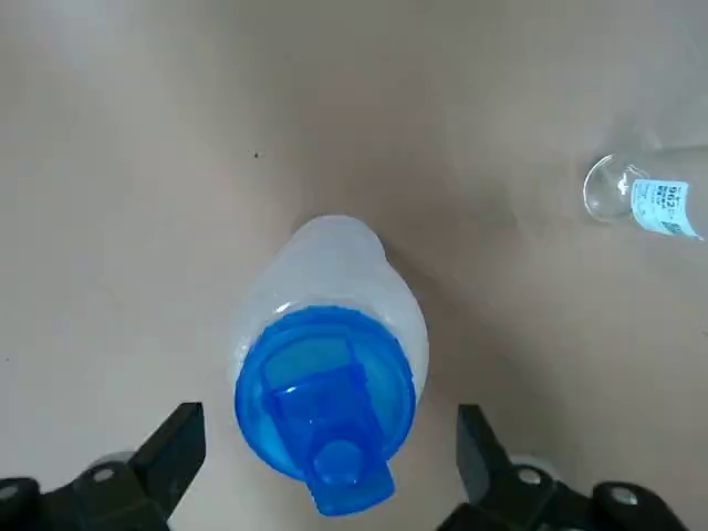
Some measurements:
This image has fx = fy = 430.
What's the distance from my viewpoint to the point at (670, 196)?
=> Looks like 27.4 cm.
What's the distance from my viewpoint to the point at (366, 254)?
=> Looks like 22.4 cm.
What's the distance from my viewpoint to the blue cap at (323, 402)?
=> Looks like 13.6 cm.
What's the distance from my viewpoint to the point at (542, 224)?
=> Looks like 37.9 cm.
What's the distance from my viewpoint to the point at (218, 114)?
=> Looks like 35.3 cm.
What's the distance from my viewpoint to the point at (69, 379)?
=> Looks like 39.8 cm.
